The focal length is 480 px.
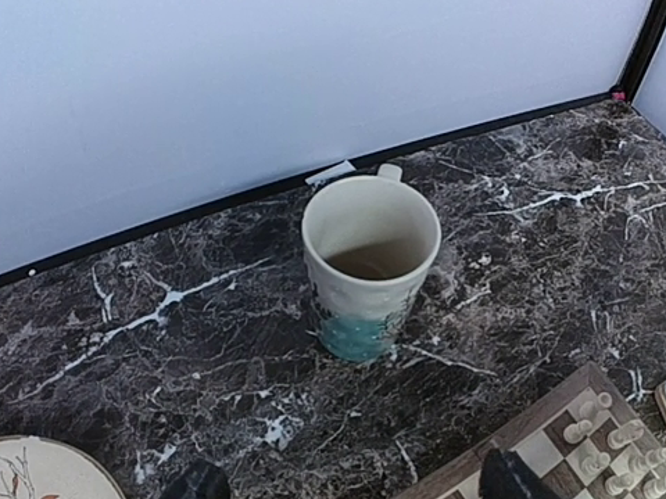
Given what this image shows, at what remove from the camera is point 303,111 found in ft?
1.619

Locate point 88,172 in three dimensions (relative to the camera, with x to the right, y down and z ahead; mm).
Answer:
(-243, -74, 426)

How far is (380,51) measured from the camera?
0.476 m

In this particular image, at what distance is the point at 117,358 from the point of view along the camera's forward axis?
1.289 ft

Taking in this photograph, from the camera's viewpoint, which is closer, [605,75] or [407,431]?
[407,431]

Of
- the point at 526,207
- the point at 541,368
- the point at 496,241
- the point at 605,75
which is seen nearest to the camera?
the point at 541,368

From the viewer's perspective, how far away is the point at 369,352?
38.4 centimetres

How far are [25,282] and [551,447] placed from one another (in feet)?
1.717

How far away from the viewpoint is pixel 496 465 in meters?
0.084

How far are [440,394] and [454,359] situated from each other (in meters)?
0.036

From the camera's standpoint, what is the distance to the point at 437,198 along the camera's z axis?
52.1 centimetres

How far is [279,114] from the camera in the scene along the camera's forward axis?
1.586ft

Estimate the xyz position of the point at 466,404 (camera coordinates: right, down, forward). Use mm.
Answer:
(112, 131, 377)

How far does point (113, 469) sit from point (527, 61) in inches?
26.49

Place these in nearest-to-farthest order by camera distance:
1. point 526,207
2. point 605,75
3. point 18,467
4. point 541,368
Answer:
point 18,467
point 541,368
point 526,207
point 605,75

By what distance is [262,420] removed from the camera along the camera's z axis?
1.202 feet

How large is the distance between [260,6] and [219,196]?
0.225m

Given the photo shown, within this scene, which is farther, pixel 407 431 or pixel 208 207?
pixel 208 207

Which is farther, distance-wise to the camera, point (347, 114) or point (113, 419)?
point (347, 114)

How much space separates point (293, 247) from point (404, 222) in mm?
158

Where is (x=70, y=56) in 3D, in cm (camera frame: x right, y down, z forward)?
(-22.2, -15.9, 33.5)

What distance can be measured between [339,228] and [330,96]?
7.80 inches

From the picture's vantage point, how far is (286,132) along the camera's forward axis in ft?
1.660
